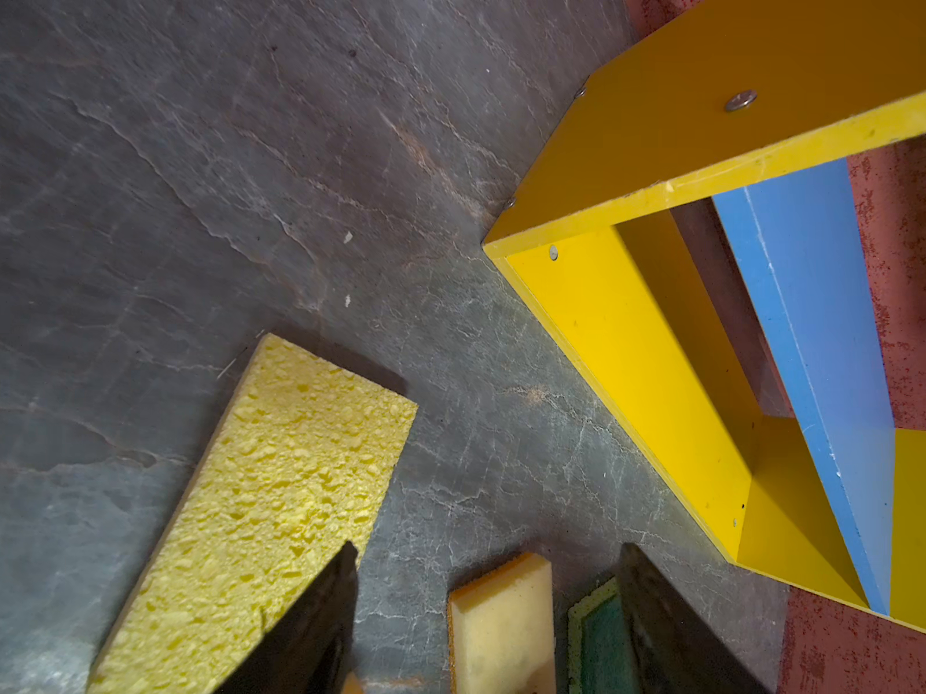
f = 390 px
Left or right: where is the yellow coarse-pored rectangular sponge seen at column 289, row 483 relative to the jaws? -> left
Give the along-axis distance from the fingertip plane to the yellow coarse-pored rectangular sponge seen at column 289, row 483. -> 5.8 cm
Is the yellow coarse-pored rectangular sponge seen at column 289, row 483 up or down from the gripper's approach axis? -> down
